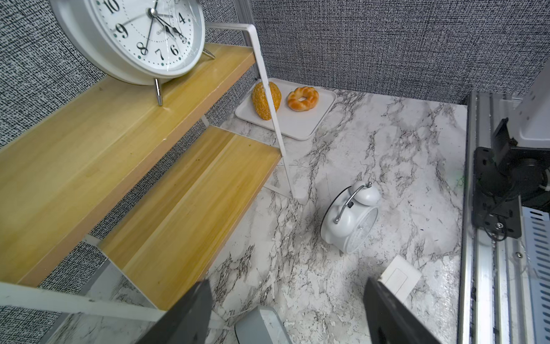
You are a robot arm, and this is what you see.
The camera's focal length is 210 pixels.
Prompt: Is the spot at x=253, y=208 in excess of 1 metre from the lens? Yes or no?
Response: no

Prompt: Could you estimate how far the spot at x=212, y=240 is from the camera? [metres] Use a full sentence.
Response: The estimated depth of the spot at x=212, y=240 from the camera is 0.319 metres.

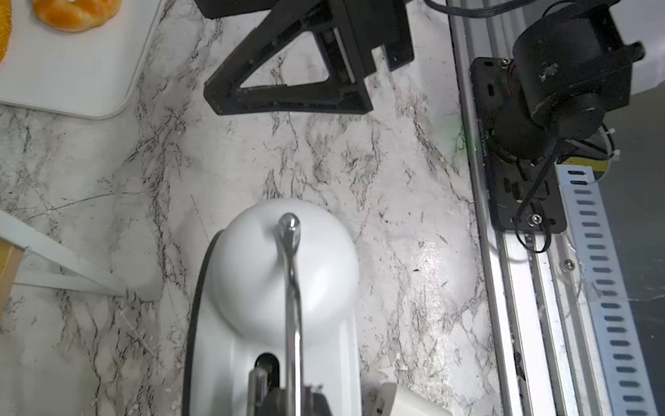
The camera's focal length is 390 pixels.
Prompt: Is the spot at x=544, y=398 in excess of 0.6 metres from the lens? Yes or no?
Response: no

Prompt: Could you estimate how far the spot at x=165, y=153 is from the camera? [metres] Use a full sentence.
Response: The estimated depth of the spot at x=165, y=153 from the camera is 0.385 metres.

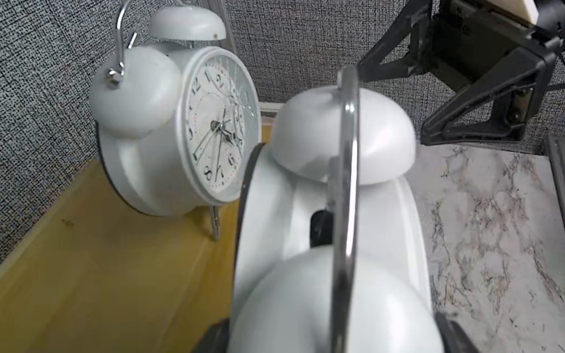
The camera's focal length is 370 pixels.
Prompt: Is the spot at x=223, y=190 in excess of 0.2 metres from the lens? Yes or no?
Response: yes

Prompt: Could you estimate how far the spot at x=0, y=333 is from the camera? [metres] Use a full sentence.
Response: The estimated depth of the spot at x=0, y=333 from the camera is 0.266 metres.

